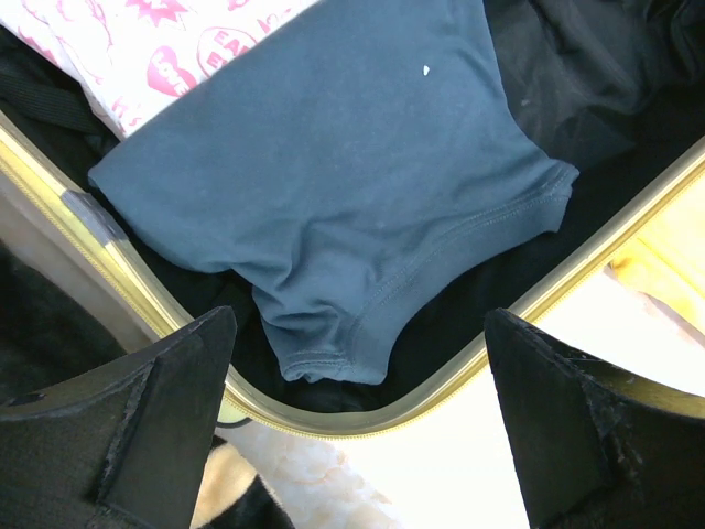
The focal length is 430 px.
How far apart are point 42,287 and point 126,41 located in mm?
153

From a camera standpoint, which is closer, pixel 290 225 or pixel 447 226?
pixel 290 225

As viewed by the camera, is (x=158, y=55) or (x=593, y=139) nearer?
(x=158, y=55)

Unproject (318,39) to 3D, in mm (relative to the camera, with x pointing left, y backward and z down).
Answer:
(21, -230, -122)

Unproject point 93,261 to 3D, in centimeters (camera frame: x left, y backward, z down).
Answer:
(12.7, -20.4, -0.2)

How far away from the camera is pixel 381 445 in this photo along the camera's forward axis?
1.136 ft

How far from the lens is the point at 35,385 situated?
0.228 meters

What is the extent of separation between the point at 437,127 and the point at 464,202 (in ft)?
0.176

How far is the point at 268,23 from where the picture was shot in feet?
0.800

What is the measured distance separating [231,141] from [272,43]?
0.057 metres

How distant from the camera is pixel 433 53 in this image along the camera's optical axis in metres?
0.252

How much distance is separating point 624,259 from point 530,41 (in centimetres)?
17.9

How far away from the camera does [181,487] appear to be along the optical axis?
106 mm

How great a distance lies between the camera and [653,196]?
0.226 metres

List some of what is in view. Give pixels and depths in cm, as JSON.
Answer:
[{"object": "blue shirt", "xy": [332, 165], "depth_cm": 25.7}]

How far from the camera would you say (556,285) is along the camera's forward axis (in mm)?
227

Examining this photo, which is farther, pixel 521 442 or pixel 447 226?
pixel 447 226

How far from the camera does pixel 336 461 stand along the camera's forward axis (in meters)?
0.344
